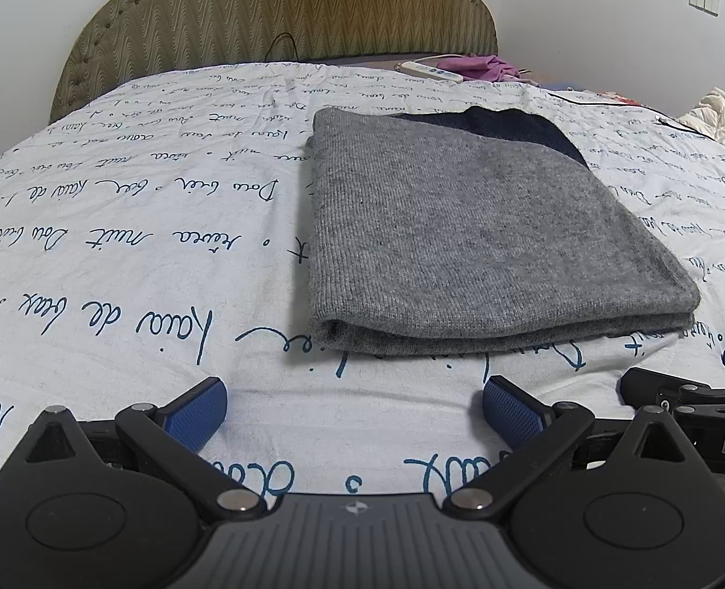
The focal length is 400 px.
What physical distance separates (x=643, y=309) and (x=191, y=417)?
0.188 meters

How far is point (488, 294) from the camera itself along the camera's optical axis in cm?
15.2

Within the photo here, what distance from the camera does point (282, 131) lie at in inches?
13.41

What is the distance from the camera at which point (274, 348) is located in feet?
0.488

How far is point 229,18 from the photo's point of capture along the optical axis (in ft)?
2.551

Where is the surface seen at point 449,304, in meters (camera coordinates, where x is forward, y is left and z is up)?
(0.147, -0.033, -0.004)

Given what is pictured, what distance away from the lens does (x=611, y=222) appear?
19.5 centimetres

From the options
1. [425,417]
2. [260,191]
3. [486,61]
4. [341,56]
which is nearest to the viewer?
[425,417]

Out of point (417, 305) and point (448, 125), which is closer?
point (417, 305)

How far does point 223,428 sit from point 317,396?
0.034 metres

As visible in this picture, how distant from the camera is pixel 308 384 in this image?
13.7 centimetres

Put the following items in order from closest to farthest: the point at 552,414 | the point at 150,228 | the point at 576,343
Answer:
the point at 552,414
the point at 576,343
the point at 150,228

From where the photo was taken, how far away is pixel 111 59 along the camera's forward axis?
0.626 m

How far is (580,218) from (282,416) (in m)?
0.182

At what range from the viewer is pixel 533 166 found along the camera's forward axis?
0.716 ft

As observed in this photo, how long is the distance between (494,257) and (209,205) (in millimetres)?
165

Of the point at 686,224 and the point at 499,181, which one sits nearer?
the point at 499,181

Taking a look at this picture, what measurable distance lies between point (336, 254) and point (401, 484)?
0.086 meters

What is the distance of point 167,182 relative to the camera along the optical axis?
0.804 feet

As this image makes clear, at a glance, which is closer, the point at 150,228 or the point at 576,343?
the point at 576,343

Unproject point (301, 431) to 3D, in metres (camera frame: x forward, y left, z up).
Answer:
(0.123, 0.020, -0.045)

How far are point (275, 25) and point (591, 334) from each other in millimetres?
1100

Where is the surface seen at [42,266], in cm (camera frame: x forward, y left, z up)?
(16.5, 17.4, 1.5)
